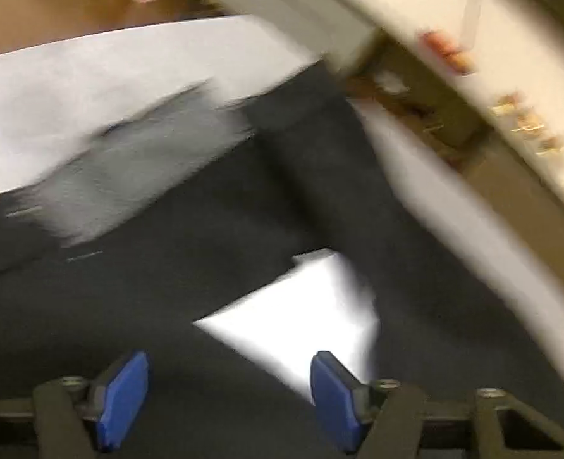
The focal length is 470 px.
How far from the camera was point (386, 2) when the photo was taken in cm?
175.7

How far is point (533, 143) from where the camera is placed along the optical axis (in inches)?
67.15

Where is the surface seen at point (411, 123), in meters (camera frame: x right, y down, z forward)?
(0.474, -0.383, 1.639)

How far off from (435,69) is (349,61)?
307 mm

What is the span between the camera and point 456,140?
1.74 m

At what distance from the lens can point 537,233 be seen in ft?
4.92

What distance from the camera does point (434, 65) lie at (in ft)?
5.01

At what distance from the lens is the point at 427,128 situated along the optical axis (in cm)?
169.1

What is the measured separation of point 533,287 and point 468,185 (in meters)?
1.07

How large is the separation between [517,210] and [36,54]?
5.177 feet

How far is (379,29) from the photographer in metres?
1.50

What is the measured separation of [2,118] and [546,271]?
1.74 meters

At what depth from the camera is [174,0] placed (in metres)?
1.82

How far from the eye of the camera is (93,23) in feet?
4.43

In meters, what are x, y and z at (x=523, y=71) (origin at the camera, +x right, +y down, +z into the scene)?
(0.983, -0.634, 1.644)

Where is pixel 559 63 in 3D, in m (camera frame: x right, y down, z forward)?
(1.124, -0.663, 1.559)
